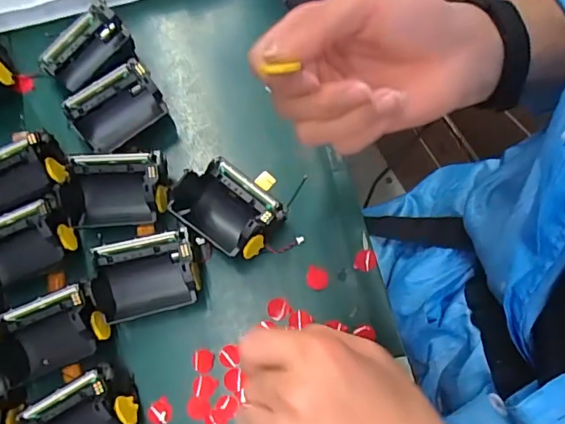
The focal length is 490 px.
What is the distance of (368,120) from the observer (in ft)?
0.856

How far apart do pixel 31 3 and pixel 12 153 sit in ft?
0.456

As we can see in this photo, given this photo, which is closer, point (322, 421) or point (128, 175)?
point (322, 421)

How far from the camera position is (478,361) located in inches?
15.64

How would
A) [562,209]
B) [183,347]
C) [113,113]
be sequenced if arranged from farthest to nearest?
[113,113], [183,347], [562,209]

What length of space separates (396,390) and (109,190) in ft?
0.857

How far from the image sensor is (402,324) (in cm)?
45.2

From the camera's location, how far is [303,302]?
355mm

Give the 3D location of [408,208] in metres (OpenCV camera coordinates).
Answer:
(0.149, -0.002, 0.564)

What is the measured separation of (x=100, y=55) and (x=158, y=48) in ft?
0.157

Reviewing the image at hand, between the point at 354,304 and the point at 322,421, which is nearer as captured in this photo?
the point at 322,421

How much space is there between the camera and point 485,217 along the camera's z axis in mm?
377

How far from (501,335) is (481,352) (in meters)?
0.027

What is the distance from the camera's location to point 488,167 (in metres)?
0.506

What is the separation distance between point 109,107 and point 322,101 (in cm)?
21.7

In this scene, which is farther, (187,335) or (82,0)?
(82,0)

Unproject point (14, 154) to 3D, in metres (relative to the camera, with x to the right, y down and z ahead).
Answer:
(-0.202, -0.042, 0.383)

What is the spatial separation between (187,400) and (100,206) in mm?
159

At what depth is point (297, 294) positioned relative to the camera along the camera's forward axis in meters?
0.358

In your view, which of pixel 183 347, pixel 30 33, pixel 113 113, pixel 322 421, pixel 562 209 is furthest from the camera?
pixel 30 33

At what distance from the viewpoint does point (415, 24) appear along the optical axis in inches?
10.25

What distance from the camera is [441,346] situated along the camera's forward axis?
42.4cm

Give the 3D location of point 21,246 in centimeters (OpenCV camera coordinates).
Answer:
(-19.1, 2.7, 36.7)
